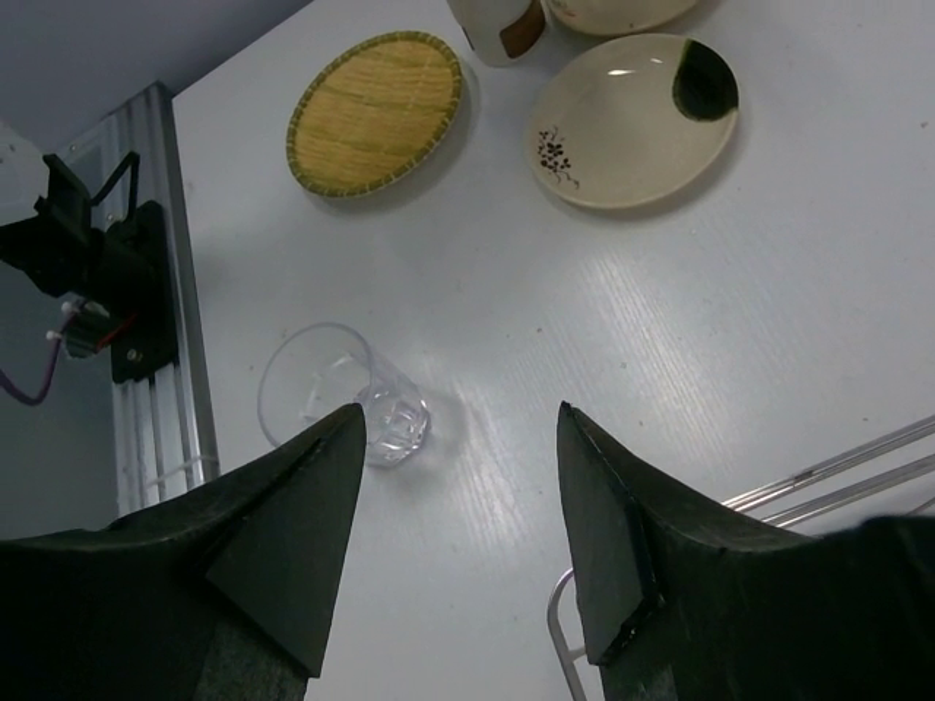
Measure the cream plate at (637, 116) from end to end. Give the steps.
True size ≈ 15.3 cm
Edge pixels: (533, 170), (730, 71)
Size in pixels = √((730 - 533)² + (170 - 71)²) = 220 px
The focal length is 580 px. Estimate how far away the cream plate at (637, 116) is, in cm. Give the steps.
Depth = focal length · true size / size in pixels = 580 · 15.3 / 220 = 40.3 cm
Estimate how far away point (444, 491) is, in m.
0.384
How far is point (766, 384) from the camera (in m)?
0.335
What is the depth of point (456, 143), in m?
0.488
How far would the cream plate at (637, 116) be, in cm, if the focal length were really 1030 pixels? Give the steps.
Depth = focal length · true size / size in pixels = 1030 · 15.3 / 220 = 71.6 cm
